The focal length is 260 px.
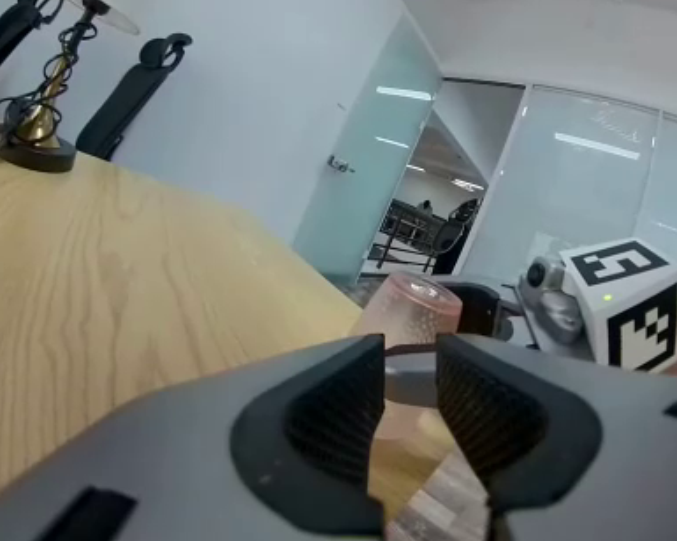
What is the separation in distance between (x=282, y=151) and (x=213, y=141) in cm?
43.6

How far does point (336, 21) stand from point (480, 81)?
1429 millimetres

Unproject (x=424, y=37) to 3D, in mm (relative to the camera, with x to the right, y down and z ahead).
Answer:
(679, -2062, 1697)

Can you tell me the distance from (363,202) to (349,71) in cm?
109.1

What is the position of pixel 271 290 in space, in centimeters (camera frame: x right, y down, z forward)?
(-7.5, 2.4, 31.0)

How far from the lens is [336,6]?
1.23 metres

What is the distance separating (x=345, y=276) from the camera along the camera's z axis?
8.381 ft

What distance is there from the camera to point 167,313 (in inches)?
7.79

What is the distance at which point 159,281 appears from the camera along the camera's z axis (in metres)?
0.23

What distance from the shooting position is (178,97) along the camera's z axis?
1140 mm

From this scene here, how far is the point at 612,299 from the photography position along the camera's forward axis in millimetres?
85

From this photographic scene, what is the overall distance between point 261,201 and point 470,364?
180.3 cm

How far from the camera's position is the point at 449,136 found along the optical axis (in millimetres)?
2906

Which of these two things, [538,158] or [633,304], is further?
[538,158]

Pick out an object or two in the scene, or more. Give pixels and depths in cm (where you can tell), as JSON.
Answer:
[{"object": "small table lamp", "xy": [80, 23]}, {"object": "cup", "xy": [410, 304], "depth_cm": 14.9}]

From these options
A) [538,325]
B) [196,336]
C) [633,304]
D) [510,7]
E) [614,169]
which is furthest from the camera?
[510,7]

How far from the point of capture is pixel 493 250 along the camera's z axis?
1.78 m

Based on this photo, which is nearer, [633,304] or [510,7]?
[633,304]
